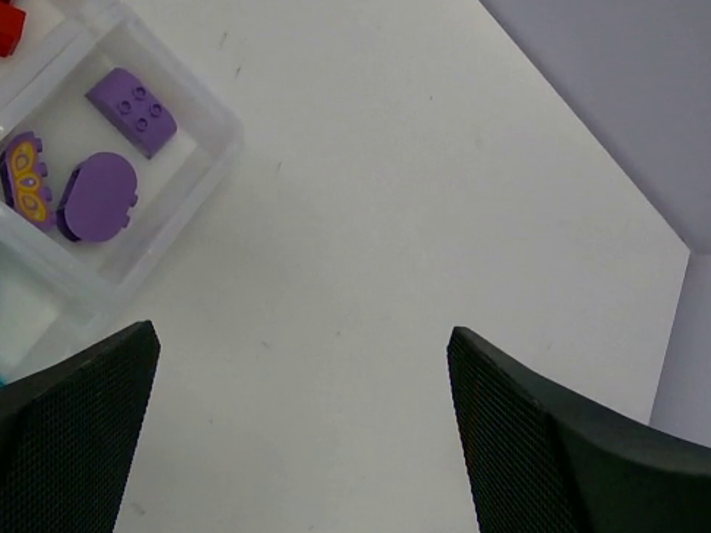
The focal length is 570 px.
Could you tell me how long the purple brick near (122, 98) is in the real world?
[1] 0.041 m
[2] 0.061 m
[2] 0.061 m
Work out how far the purple brick near (122, 98) is from the camera's viewpoint.
[1] 0.405 m
[2] 0.861 m
[1] 0.405 m
Let's figure out how wide the purple brick near (122, 98) is.
[1] 0.034 m
[2] 0.067 m
[3] 0.018 m
[1] 0.034 m
